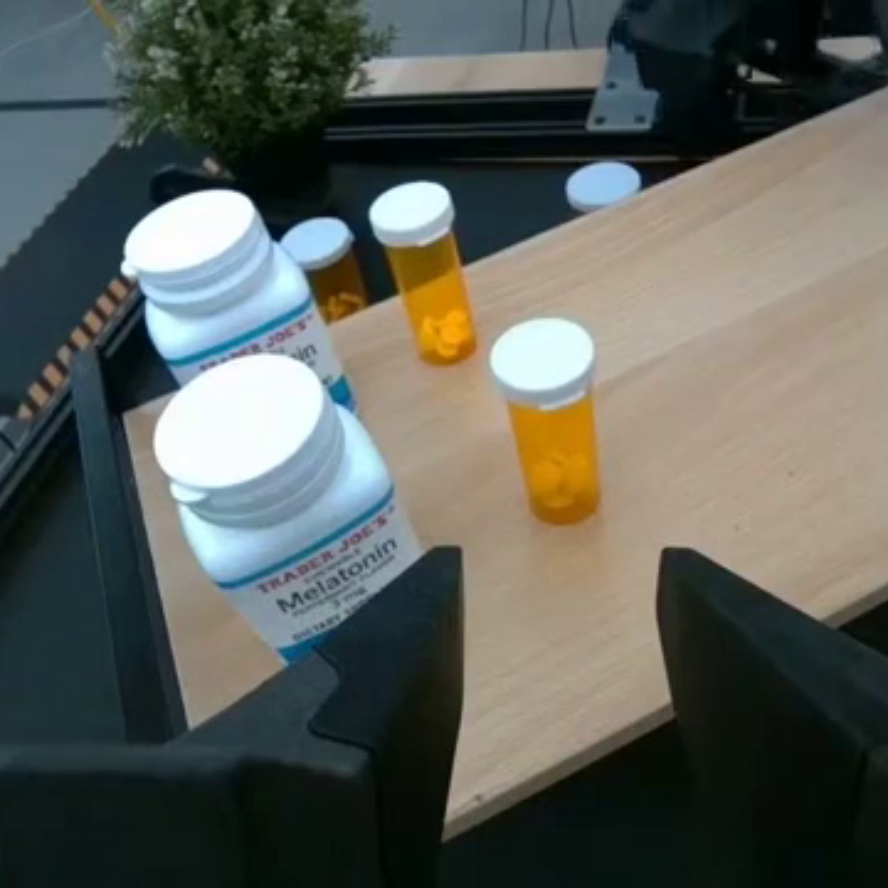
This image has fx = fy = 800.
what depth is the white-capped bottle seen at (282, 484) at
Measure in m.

About 0.167 m.

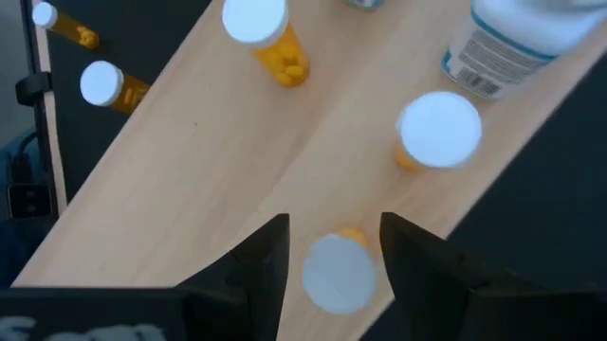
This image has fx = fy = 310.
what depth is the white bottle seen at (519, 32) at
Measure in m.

About 0.101 m.

